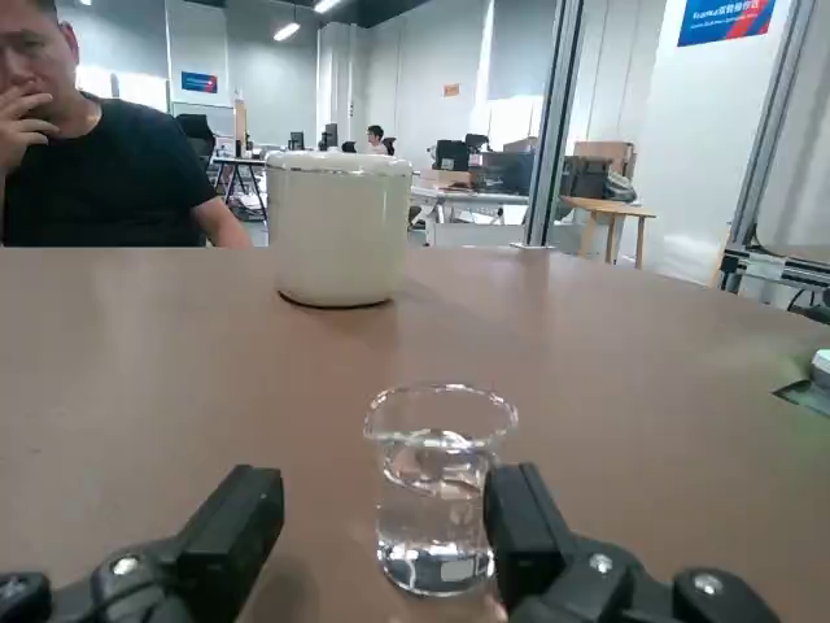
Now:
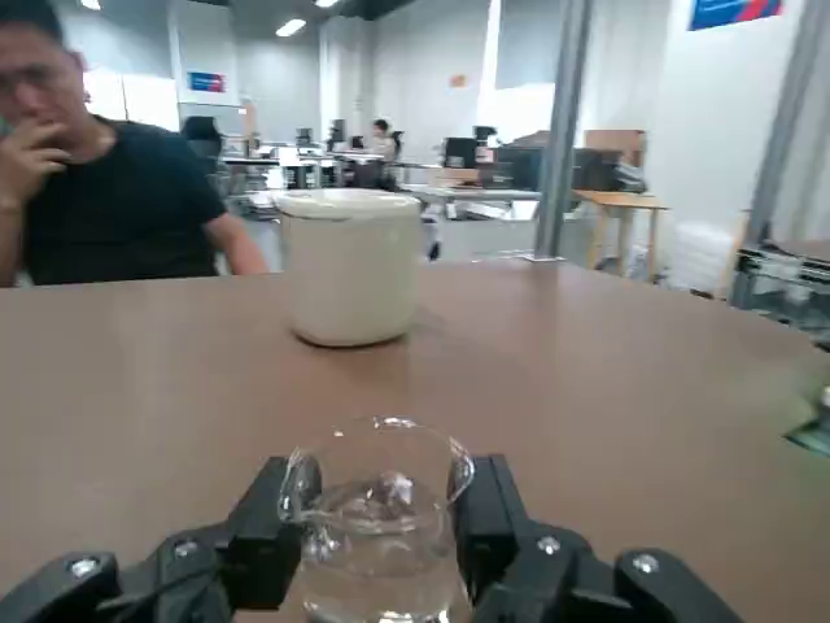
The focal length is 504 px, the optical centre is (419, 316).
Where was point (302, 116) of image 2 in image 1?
[295, 119]
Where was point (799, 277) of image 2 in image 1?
[783, 276]
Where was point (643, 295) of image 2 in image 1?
[634, 279]
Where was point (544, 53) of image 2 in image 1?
[534, 68]
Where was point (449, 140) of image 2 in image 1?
[441, 143]
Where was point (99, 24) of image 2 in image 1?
[94, 22]
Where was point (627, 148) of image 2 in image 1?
[615, 158]
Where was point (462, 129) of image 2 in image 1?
[454, 135]
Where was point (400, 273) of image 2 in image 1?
[390, 234]
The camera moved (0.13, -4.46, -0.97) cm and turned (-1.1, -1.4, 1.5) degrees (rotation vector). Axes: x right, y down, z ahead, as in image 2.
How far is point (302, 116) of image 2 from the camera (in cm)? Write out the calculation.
Same point in image 1: (295, 119)
Lens distortion: small
Corrected for the turn = (295, 119) rotated by (1.1, 1.4, -1.5) degrees = (302, 112)
Parallax in y = 112 - 116 = -4 px, too small to triangulate
Estimated depth ≈ 616.9 cm
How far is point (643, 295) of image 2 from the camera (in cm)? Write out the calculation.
Same point in image 1: (634, 279)
Lens distortion: small
Corrected for the turn = (634, 279) rotated by (1.1, 1.4, -1.5) degrees = (648, 263)
Parallax in y = 263 - 295 = -32 px
Pixels from centre = 263 - 316 = -53 px
Depth = (focal length * move down - pixels from centre * move ahead) / parallax = (504 * (-4.46) - (-53) * (-0.97)) / (-32) = (-2247.84 - 51.41) / (-32) = -2299.25 / (-32) = 71.9 cm
